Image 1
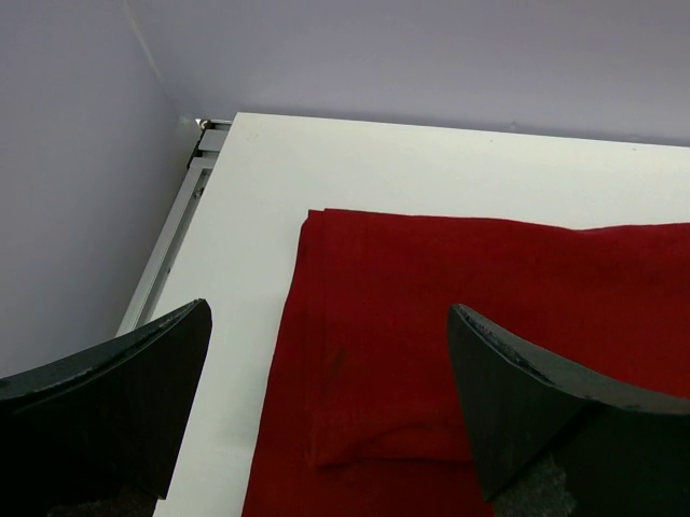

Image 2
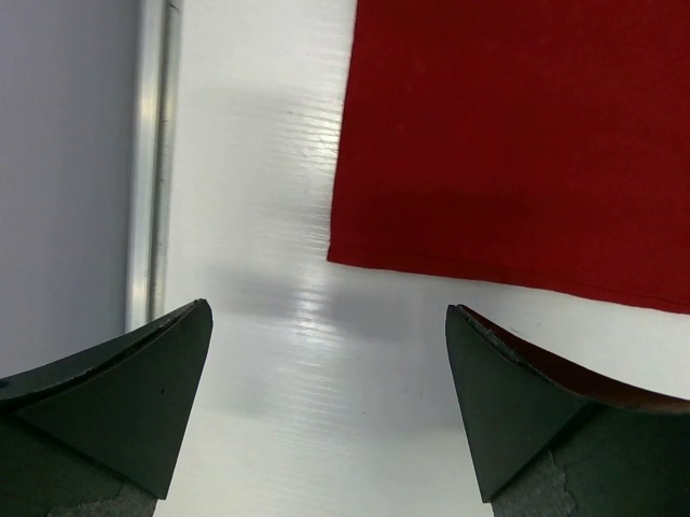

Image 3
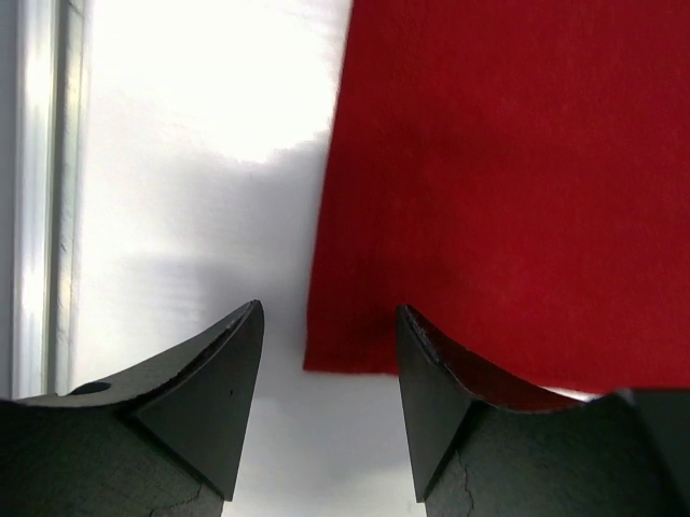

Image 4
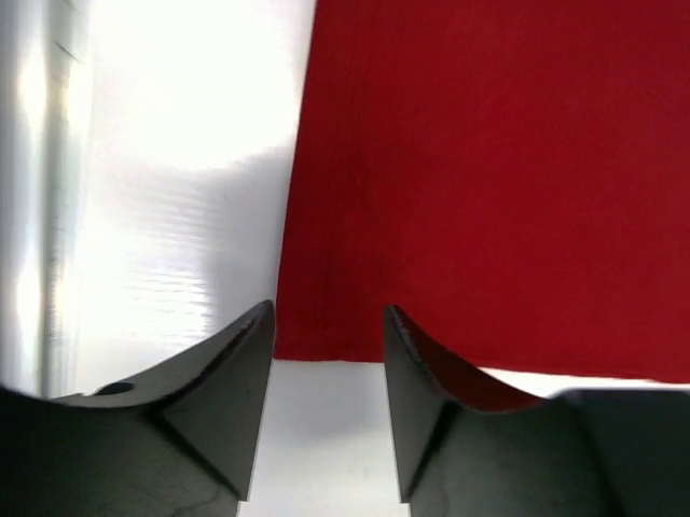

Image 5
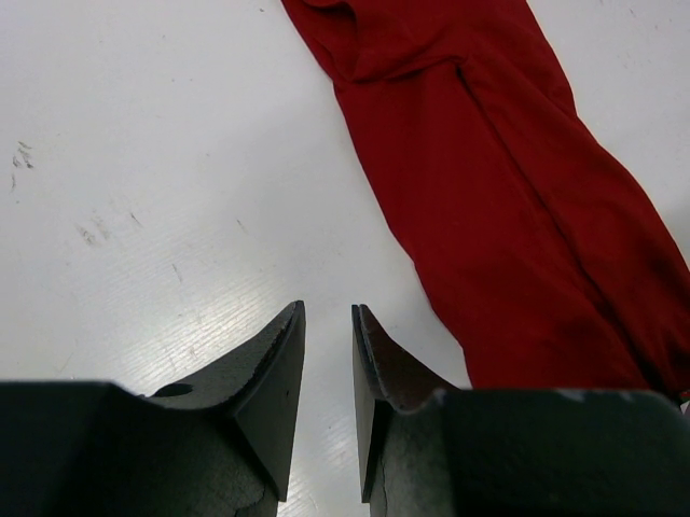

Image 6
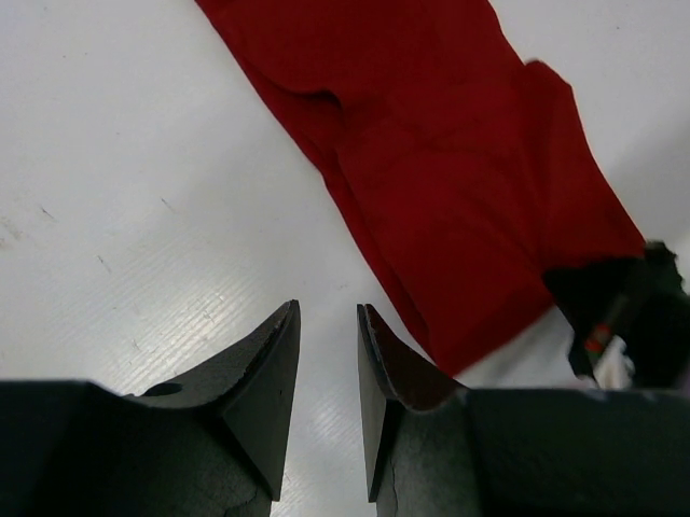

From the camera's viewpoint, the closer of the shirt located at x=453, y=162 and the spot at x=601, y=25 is the shirt located at x=453, y=162.
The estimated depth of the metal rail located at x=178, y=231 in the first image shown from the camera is 0.299 meters.
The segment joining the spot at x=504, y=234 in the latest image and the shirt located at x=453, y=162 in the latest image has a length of 0.074 meters.
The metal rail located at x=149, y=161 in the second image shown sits 0.219 meters from the camera.
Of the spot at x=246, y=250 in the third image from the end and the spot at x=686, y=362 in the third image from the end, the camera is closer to the spot at x=246, y=250 in the third image from the end.
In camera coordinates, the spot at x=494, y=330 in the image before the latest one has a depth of 0.351 meters.
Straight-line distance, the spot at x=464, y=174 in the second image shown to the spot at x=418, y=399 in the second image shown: 0.110 meters.
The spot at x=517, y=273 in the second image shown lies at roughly 0.191 meters from the camera.
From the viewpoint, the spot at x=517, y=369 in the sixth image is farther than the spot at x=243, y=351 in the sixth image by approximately 0.254 meters.
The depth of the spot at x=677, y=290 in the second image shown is 0.186 meters.
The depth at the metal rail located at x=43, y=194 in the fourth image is 0.171 meters.
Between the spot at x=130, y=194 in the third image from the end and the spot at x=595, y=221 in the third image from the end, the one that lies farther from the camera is the spot at x=595, y=221 in the third image from the end.
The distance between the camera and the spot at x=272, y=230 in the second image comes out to 0.201 meters.
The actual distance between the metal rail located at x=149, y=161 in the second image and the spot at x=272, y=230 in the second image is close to 0.079 meters.
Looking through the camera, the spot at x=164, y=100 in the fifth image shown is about 0.363 meters away.
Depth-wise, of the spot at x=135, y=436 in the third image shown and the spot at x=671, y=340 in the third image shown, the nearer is the spot at x=135, y=436 in the third image shown.
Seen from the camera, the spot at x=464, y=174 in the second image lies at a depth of 0.187 meters.
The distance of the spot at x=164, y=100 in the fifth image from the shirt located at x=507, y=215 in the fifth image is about 0.313 meters.
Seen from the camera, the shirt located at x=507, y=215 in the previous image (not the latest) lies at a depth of 0.362 meters.
